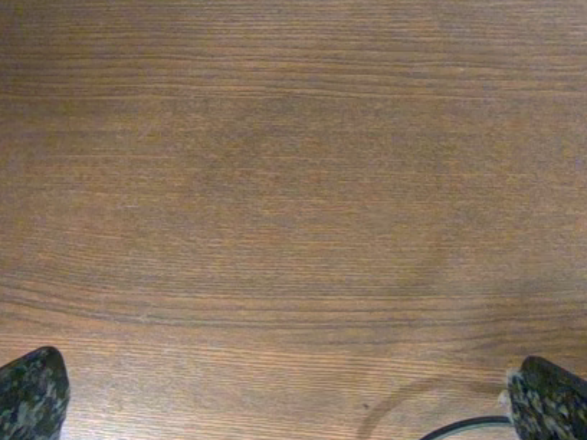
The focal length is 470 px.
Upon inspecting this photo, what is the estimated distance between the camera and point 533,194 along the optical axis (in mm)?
308

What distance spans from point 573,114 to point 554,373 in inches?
11.23

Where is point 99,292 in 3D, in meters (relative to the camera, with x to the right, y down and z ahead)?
(-0.138, 0.052, 0.337)

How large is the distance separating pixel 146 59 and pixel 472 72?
24.1 centimetres

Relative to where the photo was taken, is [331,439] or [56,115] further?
[56,115]

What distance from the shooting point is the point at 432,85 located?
0.325m

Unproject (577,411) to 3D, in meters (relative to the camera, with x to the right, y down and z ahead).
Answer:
(0.047, 0.032, 0.077)

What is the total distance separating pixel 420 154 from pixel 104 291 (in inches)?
9.59

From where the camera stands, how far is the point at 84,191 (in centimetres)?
34.8

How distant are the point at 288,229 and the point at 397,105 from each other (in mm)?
116

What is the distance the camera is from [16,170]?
14.06 inches

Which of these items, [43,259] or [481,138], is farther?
[43,259]

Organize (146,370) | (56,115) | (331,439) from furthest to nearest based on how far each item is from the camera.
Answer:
(56,115) → (146,370) → (331,439)

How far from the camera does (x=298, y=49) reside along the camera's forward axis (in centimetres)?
34.1

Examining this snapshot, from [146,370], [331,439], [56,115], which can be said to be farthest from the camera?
[56,115]

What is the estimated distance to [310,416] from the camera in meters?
0.309

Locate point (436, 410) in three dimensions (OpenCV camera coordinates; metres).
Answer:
(0.092, 0.122, 0.299)

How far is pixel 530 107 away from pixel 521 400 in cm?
27.4

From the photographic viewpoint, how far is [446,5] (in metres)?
0.331

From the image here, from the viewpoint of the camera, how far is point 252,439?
0.312 meters

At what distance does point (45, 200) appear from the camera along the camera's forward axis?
351mm

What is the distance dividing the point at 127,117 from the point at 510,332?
30.9cm
